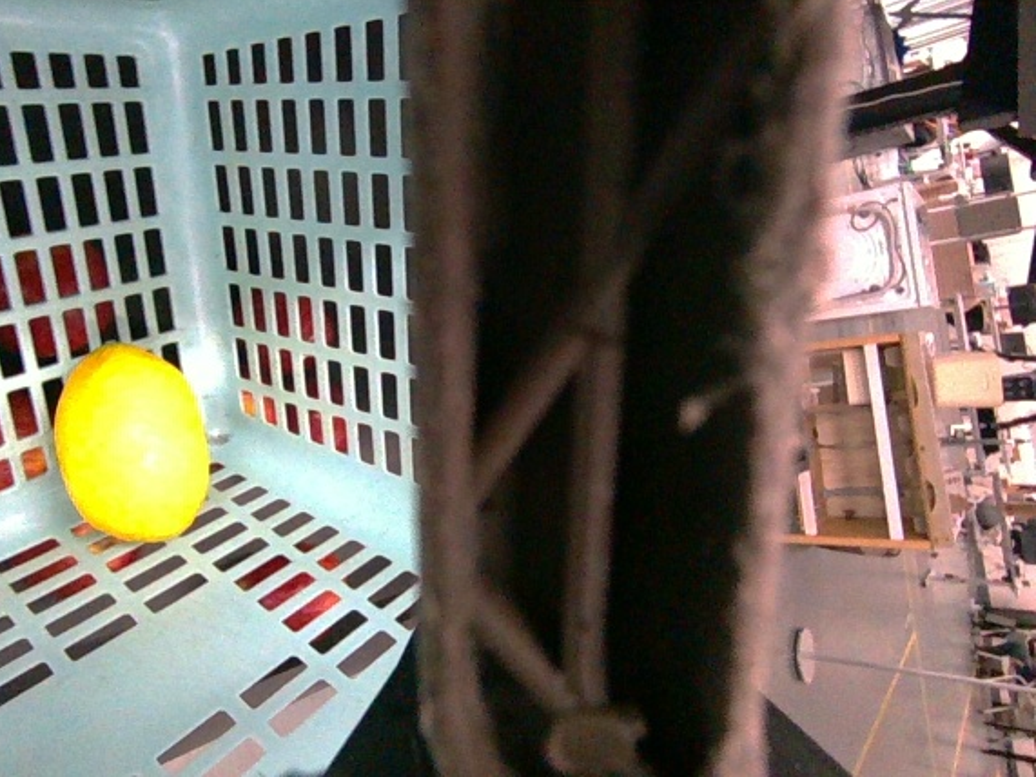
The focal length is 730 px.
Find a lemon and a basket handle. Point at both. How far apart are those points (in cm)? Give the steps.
Lemon: at (129, 442), depth ≈ 28.2 cm
Basket handle: at (311, 233), depth ≈ 29.1 cm
Offset across the image ≈ 10.8 cm
Depth offset = 29.1 − 28.2 = 0.9 cm
Straight-line distance = √(offset across the image² + depth offset²) = √(10.8² + 0.9²) = 10.8 cm
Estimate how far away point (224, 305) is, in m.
0.34
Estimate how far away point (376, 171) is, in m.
0.26
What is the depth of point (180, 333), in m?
0.34
